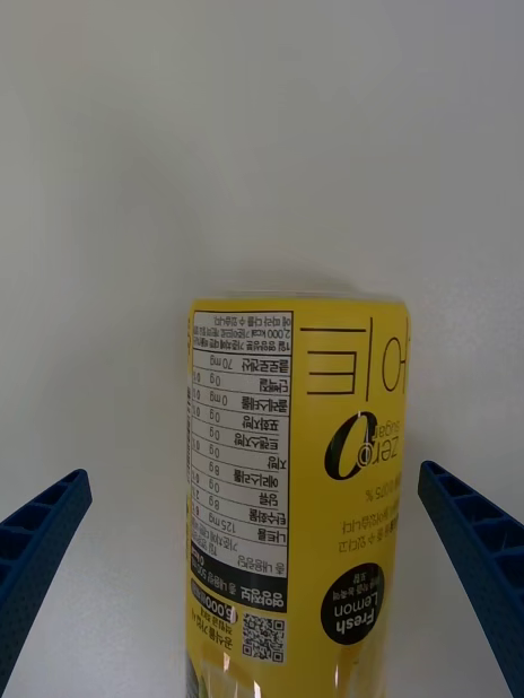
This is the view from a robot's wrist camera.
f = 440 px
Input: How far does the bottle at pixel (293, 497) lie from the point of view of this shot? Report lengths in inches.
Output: 4.2 inches, roughly.
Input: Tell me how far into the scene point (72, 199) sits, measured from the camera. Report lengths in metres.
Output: Roughly 0.167 metres.
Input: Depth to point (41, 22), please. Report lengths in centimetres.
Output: Its depth is about 16.3 centimetres.
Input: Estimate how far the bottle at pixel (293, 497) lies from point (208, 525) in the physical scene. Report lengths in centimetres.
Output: ~2.6 centimetres
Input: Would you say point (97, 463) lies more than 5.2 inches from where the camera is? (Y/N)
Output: Y.
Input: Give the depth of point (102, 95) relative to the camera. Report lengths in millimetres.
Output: Roughly 163 millimetres.
